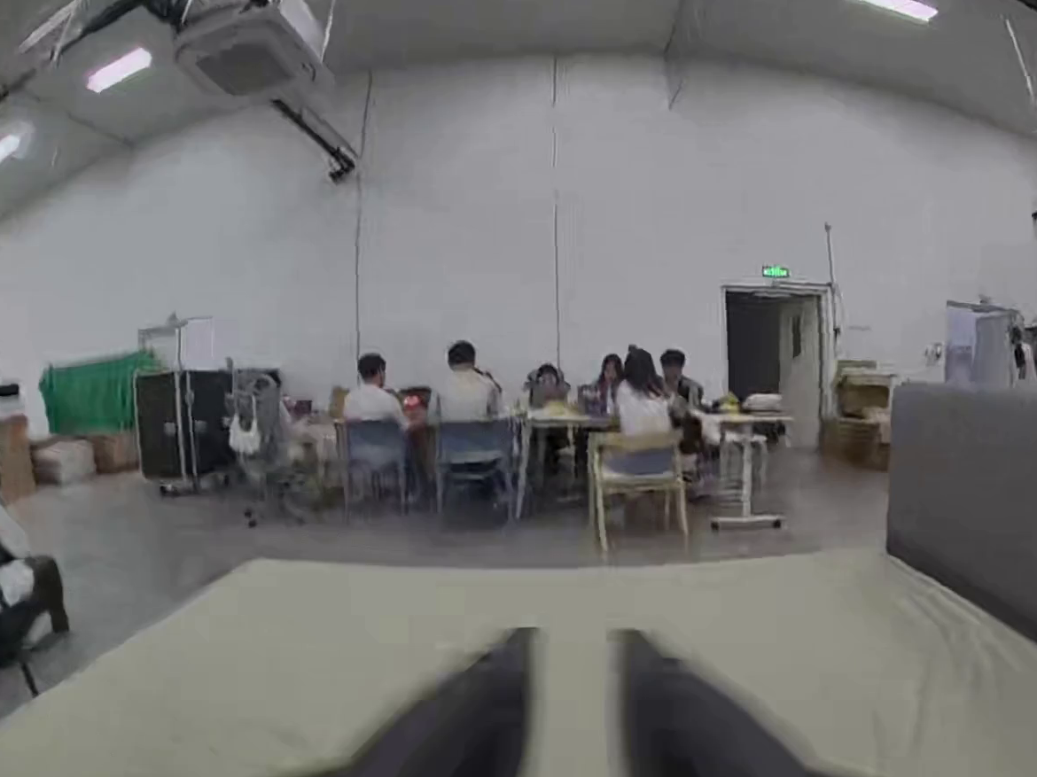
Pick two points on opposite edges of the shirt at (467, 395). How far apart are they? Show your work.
True span ≈ 43.6 cm
Edge pixels: (433, 395), (500, 395)
Span in pixels = 500 - 433 = 67 px
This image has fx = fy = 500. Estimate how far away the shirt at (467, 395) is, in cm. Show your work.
Depth = focal length * true span / span in pixels = 500 * 43.6 / 67 = 325.4 cm
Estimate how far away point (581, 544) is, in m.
3.111
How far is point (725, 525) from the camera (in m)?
3.260
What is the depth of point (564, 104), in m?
5.808
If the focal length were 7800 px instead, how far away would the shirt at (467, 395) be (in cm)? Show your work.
Depth = focal length * true span / span in pixels = 7800 * 43.6 / 67 = 5075.8 cm
